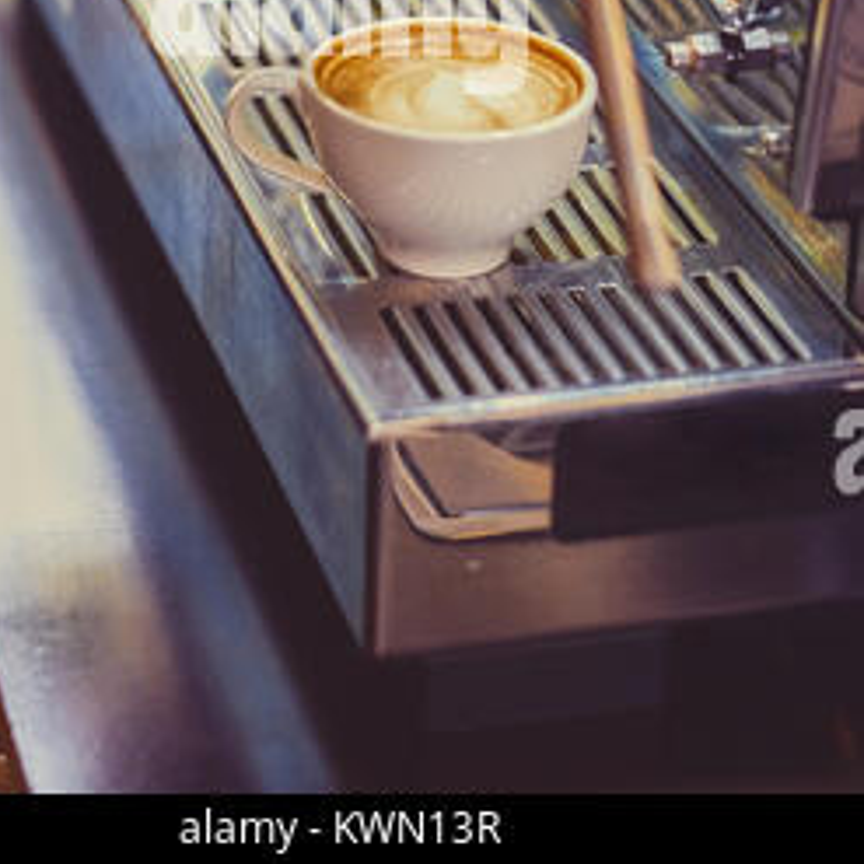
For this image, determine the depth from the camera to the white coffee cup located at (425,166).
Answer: approximately 1.27 meters
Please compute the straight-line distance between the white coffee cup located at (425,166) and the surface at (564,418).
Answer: approximately 0.10 meters
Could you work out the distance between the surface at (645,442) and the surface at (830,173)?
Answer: approximately 0.10 meters
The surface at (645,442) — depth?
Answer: approximately 1.22 meters
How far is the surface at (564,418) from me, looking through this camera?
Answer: approximately 1.21 meters
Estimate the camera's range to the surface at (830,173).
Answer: approximately 1.19 meters
